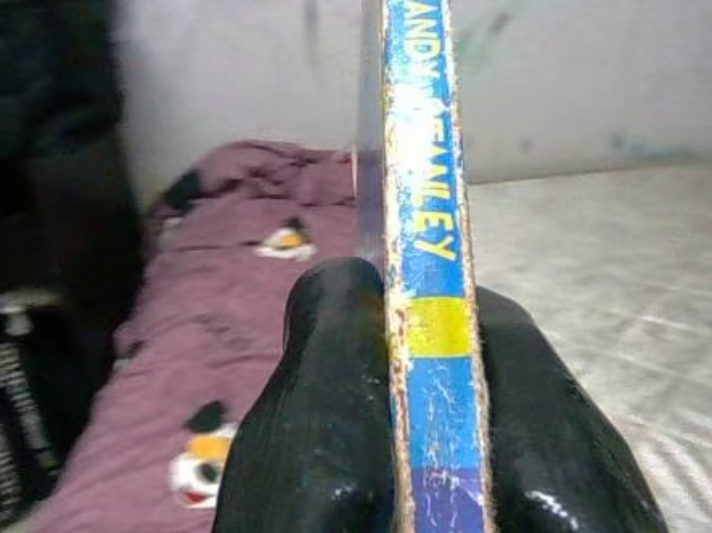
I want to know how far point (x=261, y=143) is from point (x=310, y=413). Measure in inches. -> 47.3
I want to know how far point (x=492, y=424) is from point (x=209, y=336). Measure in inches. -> 30.8
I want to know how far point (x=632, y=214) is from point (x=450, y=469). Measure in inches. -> 43.7
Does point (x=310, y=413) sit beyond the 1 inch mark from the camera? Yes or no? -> Yes.
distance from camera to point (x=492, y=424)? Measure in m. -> 0.065
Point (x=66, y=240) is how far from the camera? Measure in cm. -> 99.2
